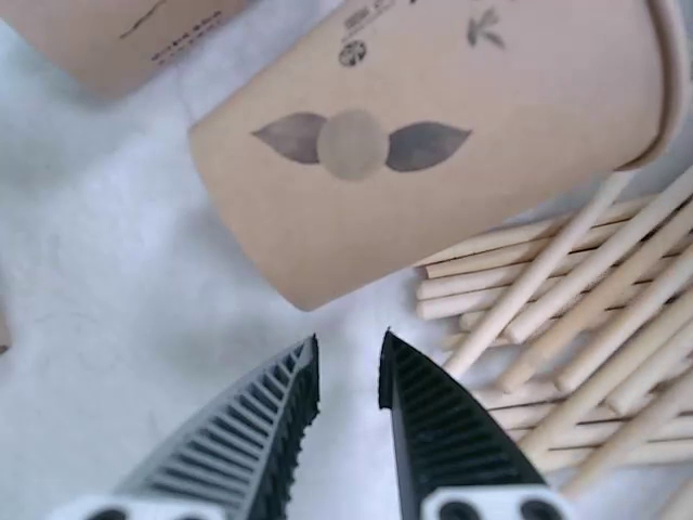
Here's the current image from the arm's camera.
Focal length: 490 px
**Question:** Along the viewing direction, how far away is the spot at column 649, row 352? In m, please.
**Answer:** 0.133 meters

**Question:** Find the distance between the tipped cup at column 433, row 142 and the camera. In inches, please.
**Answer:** 3.7 inches

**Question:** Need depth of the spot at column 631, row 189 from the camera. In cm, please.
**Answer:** 14.1 centimeters

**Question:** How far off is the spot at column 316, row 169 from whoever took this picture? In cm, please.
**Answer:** 10.0 centimeters

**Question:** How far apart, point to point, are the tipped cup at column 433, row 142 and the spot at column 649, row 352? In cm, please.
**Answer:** 8.9 centimeters

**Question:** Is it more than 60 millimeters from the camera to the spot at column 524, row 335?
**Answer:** yep

